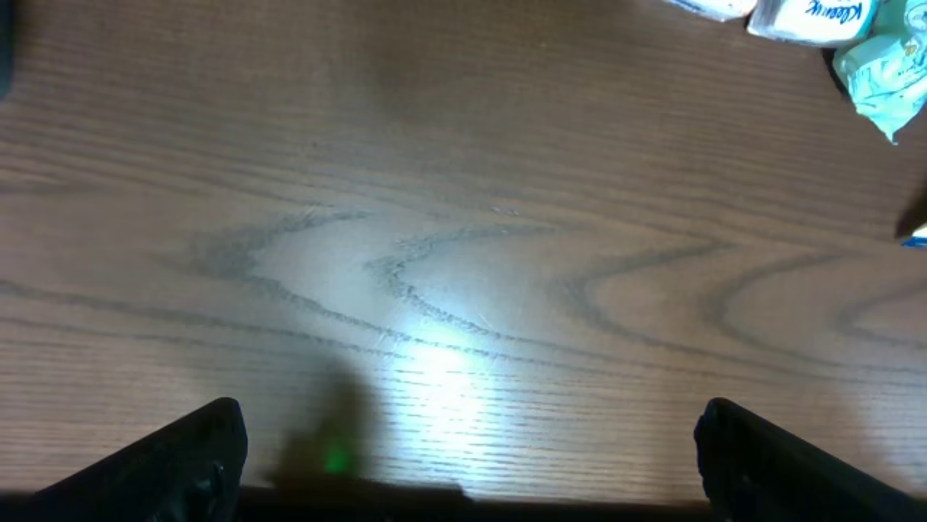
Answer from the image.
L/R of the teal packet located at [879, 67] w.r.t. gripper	right
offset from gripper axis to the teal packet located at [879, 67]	right 0.213 meters and up 0.056 meters
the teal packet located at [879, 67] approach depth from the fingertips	0.189 meters
